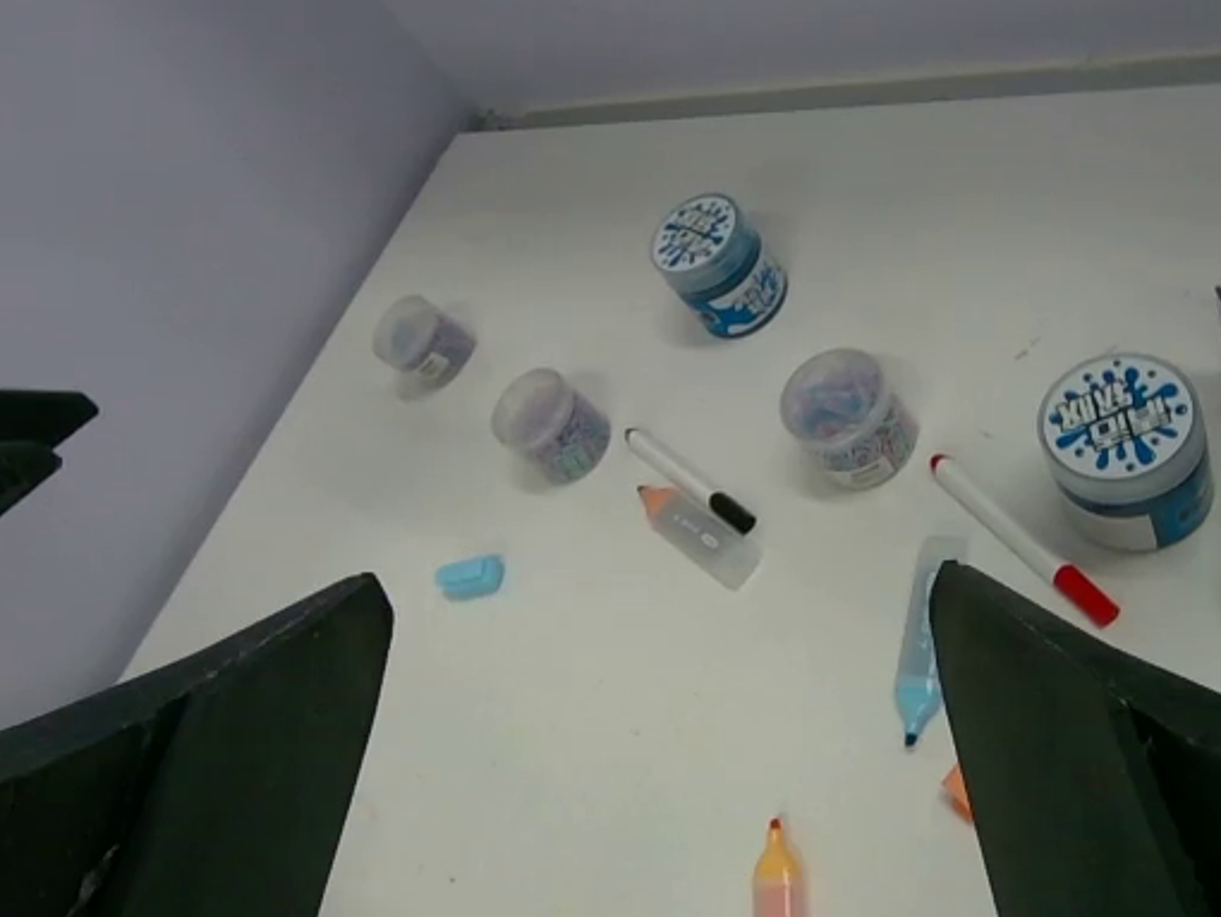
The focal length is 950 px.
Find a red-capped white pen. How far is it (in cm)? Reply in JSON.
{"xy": [1057, 571], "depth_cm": 43.6}
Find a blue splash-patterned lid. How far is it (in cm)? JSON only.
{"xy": [1121, 422], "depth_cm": 38.8}
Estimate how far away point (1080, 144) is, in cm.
55.6
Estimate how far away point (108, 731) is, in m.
0.08
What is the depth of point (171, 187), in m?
0.78
